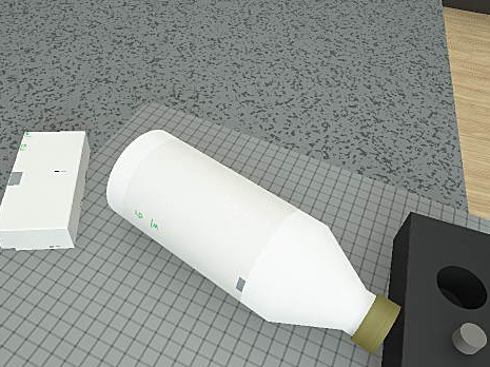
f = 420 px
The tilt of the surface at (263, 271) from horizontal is 49°.
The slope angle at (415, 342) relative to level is 0°.
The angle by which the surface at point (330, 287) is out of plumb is 53°.
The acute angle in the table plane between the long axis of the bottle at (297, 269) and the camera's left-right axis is 35°.
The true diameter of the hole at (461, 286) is 1.1 inches.
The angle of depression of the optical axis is 47°.
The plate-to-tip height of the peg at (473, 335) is 0.4 inches.
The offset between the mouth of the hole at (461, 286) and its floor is 1.0 inches.
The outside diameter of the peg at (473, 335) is 0.5 inches.
